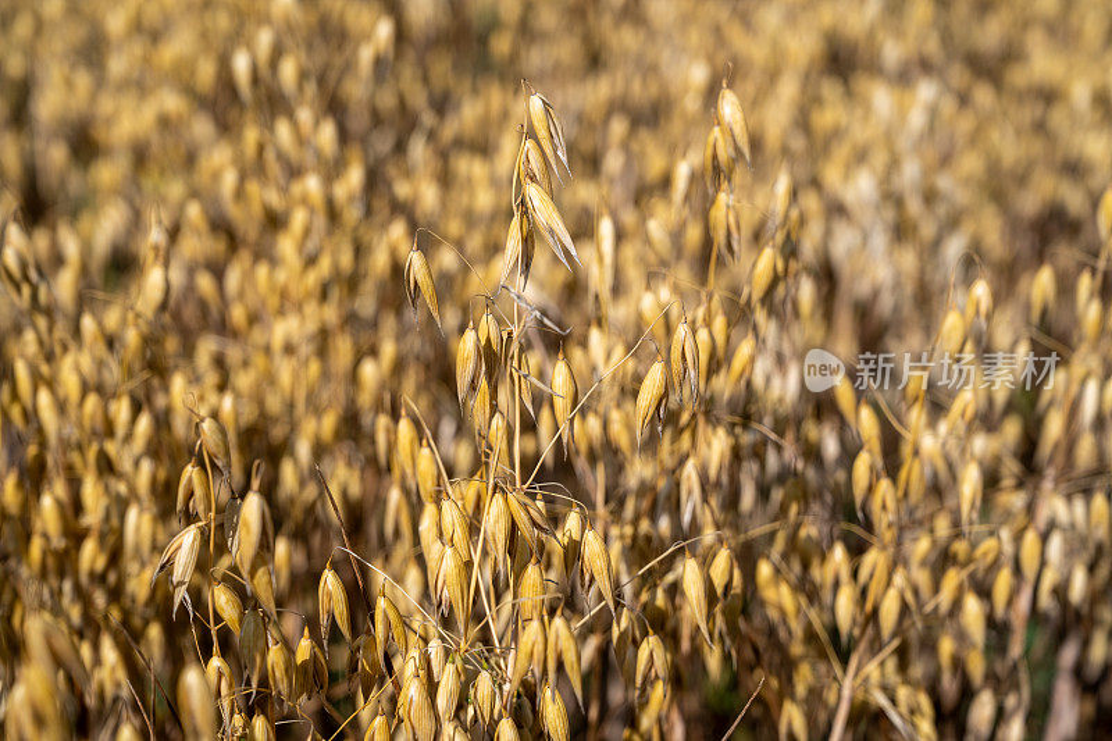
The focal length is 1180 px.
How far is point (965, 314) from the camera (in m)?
0.32
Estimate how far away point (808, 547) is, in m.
0.35
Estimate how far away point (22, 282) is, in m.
0.34
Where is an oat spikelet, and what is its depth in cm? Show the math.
Location: (565, 399)
Edges: (562, 346), (566, 455)
Apparent size = √((566 - 562)² + (455 - 346)²) = 109 px
Physical size ≈ 2.4 cm
Distance from the camera = focal length × physical size / apparent size = 1180 × 2.4 / 109 = 26.0 cm
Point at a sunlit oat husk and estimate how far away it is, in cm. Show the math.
Location: (697, 594)
Edges: (687, 554), (709, 644)
Apparent size = √((709 - 687)² + (644 - 554)²) = 93 px
Physical size ≈ 2.1 cm
Distance from the camera = focal length × physical size / apparent size = 1180 × 2.1 / 93 = 26.6 cm
